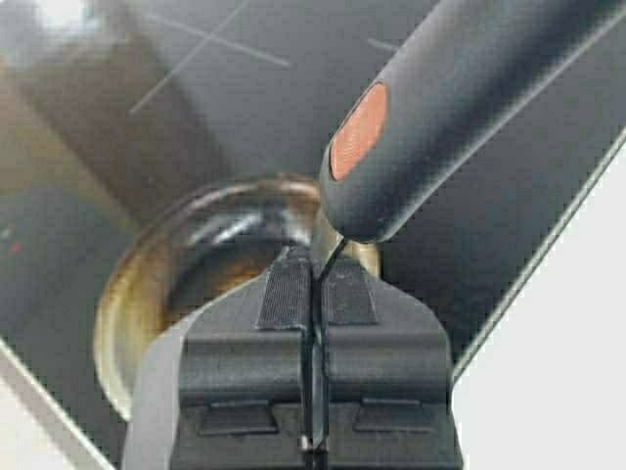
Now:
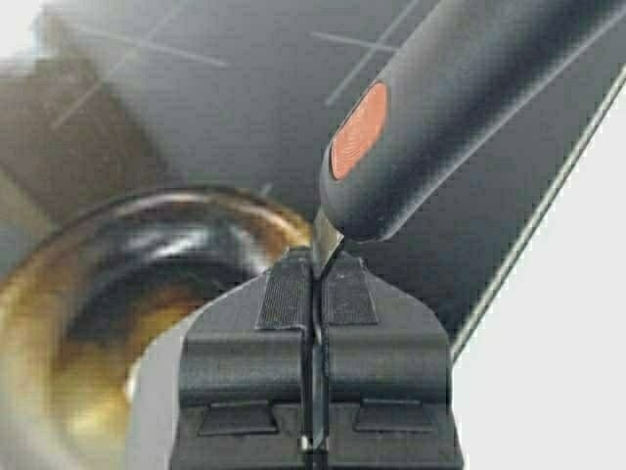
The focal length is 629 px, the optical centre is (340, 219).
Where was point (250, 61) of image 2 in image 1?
[309, 62]
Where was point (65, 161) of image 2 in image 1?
[141, 145]
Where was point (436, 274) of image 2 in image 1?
[469, 268]
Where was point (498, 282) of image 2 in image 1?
[521, 282]
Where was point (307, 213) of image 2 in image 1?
hidden
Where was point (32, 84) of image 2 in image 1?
[108, 70]
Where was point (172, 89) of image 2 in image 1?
[237, 84]
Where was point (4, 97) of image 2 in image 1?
[83, 81]
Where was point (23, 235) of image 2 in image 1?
[107, 211]
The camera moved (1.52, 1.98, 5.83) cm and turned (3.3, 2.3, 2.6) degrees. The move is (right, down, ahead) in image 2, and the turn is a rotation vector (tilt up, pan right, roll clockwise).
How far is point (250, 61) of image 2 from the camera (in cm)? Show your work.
Match in image 1: (309, 62)
Lens distortion: small
Without the rotation = (309, 62) rotated by (-3.3, -2.3, -2.6) degrees = (278, 102)
Parallax in y = 102 - 61 = 41 px
Pixels from centre = 102 - 219 = -117 px
Depth = (focal length × move down - pixels from centre × move ahead) / parallax = (629 × 1.98 - (-117) × 5.83) / 41 = (1245.42 - (-682.11)) / 41 = 1927.53 / 41 = 47.0 cm
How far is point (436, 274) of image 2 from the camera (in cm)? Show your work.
Match in image 1: (469, 268)
Lens distortion: small
Without the rotation = (469, 268) rotated by (-3.3, -2.3, -2.6) degrees = (446, 299)
Parallax in y = 299 - 274 = 25 px
Pixels from centre = 299 - 219 = 80 px
Depth = (focal length × move down - pixels from centre × move ahead) / parallax = (629 × 1.98 - 80 × 5.83) / 25 = (1245.42 - 466.4) / 25 = 779.02 / 25 = 31.2 cm
